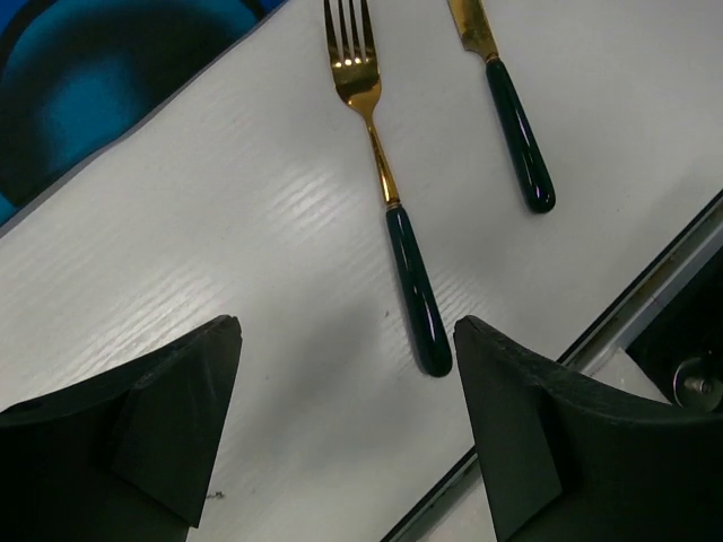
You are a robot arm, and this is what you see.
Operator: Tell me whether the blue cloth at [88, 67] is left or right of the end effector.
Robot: left
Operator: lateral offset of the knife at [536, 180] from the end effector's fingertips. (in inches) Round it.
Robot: 4 in right
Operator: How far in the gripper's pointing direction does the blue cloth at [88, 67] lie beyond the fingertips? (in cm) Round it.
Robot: 12 cm
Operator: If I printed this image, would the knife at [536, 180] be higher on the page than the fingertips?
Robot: yes
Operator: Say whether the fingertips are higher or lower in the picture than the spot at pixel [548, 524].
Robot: higher
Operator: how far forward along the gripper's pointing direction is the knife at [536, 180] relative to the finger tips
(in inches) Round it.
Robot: 4 in
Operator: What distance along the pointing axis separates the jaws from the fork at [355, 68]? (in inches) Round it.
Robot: 5 in
